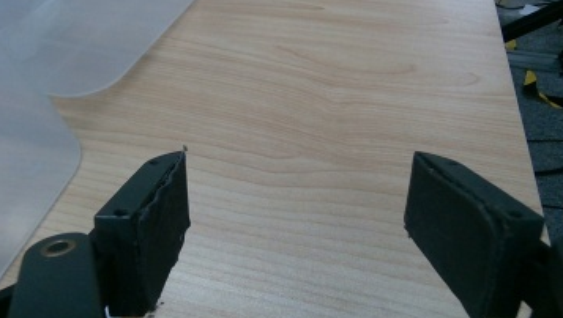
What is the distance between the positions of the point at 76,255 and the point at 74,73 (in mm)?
224

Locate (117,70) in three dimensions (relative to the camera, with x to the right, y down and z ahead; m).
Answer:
(-0.117, -0.064, 0.238)

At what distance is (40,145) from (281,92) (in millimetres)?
149

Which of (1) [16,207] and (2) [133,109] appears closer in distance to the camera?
(1) [16,207]

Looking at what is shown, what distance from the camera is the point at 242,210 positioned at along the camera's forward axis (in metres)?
0.179

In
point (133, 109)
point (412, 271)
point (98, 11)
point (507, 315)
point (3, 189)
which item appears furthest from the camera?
point (98, 11)

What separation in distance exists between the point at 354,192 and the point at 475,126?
0.296 feet

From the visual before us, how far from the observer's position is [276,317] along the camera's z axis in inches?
5.91

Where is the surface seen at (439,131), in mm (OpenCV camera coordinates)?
(94, -17, 208)

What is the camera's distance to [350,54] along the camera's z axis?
248 mm

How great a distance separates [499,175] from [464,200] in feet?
0.454

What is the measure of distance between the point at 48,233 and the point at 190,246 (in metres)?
0.075

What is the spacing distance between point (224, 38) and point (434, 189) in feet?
0.711

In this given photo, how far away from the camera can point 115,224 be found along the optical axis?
0.065m

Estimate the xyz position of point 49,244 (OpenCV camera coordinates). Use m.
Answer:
(-0.044, 0.016, 0.063)

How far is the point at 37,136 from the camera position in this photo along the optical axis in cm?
18.6

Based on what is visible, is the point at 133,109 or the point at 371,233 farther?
the point at 133,109

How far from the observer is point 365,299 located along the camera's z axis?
15.4 cm

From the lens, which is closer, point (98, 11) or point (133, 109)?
point (133, 109)

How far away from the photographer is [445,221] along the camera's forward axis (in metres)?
0.083

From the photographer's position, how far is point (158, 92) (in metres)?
0.229

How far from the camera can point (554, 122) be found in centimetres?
88.9

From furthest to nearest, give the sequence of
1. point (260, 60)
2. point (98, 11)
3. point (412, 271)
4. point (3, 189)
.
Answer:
point (98, 11) → point (260, 60) → point (3, 189) → point (412, 271)
